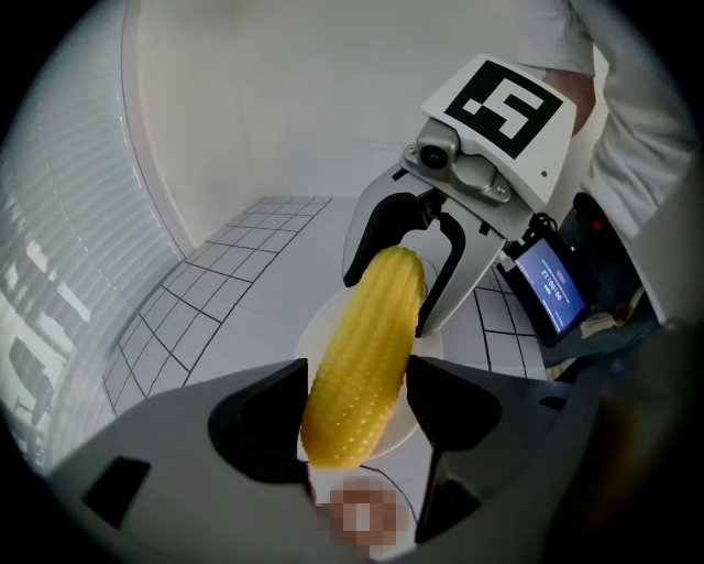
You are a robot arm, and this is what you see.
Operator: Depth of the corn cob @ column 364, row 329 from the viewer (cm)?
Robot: 9.7
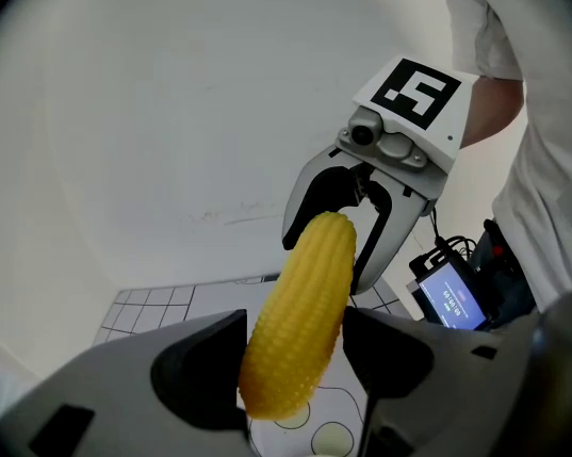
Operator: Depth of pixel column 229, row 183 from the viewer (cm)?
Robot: 22.9
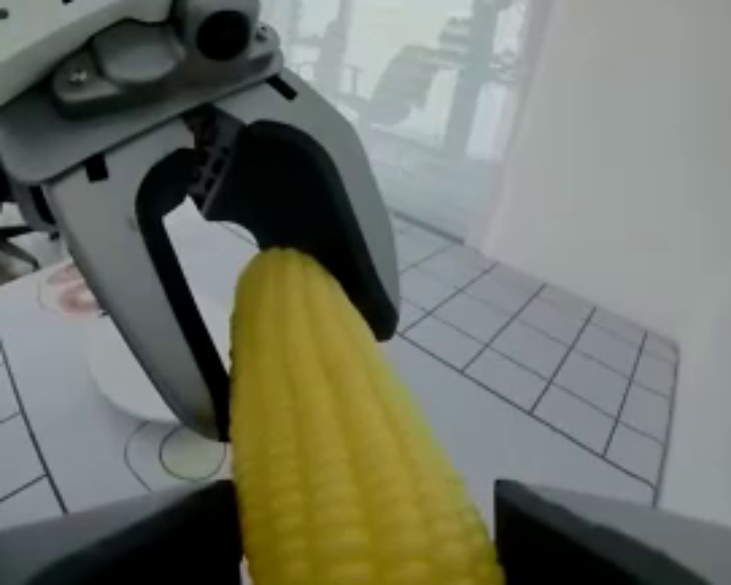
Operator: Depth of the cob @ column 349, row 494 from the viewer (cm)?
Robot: 7.0
